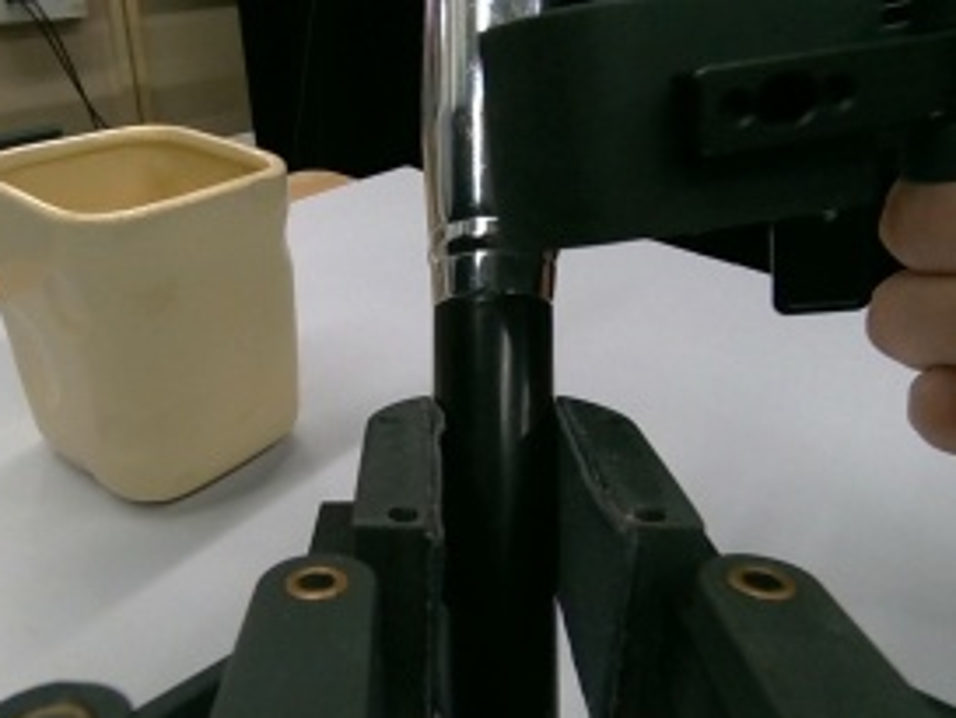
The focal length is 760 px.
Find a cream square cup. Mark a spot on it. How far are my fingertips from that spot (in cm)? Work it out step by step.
Where the fingertips would meet: at (482, 471), depth ≈ 11.4 cm
Cream square cup: at (131, 218), depth ≈ 20.9 cm
Ahead = object depth - fingertip depth = 20.9 - 11.4 = 9.5 cm
Right of the fingertips ≈ -8.9 cm
Down from the fingertips ≈ -6.3 cm
Distance = sqrt(ahead^2 + right^2 + down^2) = sqrt(9.5^2 + (-8.9)^2 + (-6.3)^2) = 14.5 cm
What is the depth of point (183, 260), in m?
0.225
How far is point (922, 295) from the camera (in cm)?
14.4
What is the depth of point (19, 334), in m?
0.254
